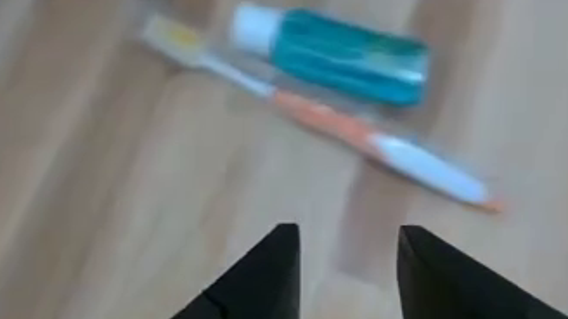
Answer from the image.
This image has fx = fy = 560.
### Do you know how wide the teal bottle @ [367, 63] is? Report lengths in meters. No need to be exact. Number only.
0.03

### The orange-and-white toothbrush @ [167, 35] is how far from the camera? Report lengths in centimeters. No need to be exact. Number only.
27

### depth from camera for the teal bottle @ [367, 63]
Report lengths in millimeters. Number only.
255

